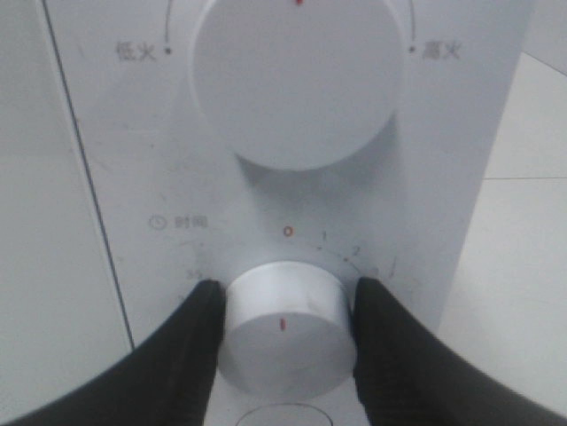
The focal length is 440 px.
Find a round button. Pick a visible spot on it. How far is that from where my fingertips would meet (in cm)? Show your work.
Where the fingertips would meet: pixel (284, 311), depth ≈ 12.0 cm
Round button: pixel (296, 80), depth ≈ 7.6 cm
Ahead = object depth - fingertip depth = 7.6 - 12.0 = -4.4 cm
Right of the fingertips ≈ 0.2 cm
Down from the fingertips ≈ -5.1 cm
Total distance = √(ahead² + right² + down²) = √((-4.4)² + 0.2² + (-5.1)²) = 6.7 cm
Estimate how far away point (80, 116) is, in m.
0.096
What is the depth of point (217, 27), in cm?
7.1
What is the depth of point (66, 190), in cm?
10.5
